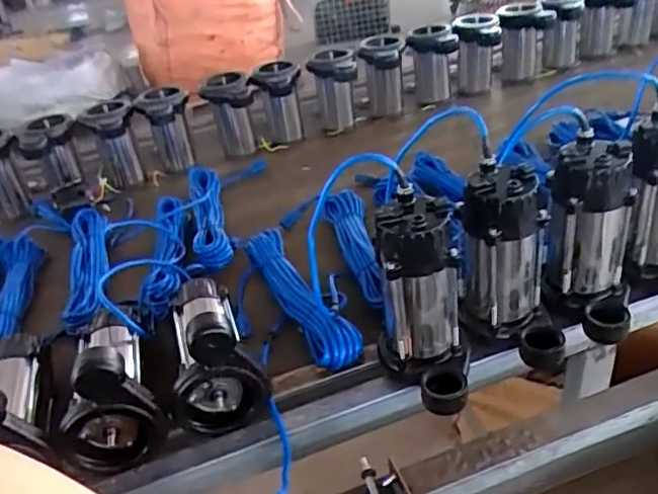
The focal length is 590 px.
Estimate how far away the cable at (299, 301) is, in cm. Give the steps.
Edges: (263, 230), (350, 365)
True span ≈ 25.6 cm
Span in pixels = √((350 - 263)² + (365 - 230)²) = 161 px
Distance = focal length × true span / span in pixels = 590 × 25.6 / 161 = 93.8 cm
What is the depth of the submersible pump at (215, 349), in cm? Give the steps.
Edges: (210, 278), (212, 436)
True span ≈ 21.6 cm
Span in pixels = √((212 - 210)² + (436 - 278)²) = 158 px
Distance = focal length × true span / span in pixels = 590 × 21.6 / 158 = 80.7 cm
